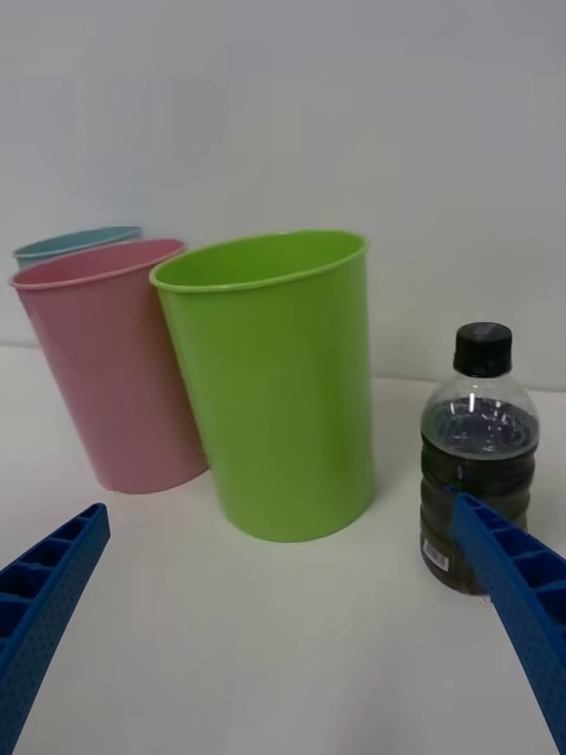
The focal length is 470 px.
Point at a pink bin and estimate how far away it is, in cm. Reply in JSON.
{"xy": [109, 345], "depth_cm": 38.5}
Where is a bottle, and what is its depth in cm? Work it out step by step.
Position in the image: (480, 431)
Edge pixels: (421, 457), (533, 458)
Size in pixels = √((533 - 421)² + (458 - 457)²) = 112 px
Real size ≈ 6.4 cm
Depth = focal length × real size / size in pixels = 470 × 6.4 / 112 = 26.9 cm
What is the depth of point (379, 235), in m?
0.526
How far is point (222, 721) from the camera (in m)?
0.266
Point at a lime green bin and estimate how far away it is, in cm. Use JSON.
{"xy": [274, 362], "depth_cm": 29.9}
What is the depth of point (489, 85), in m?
0.420
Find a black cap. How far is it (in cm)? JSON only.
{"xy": [476, 349], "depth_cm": 25.4}
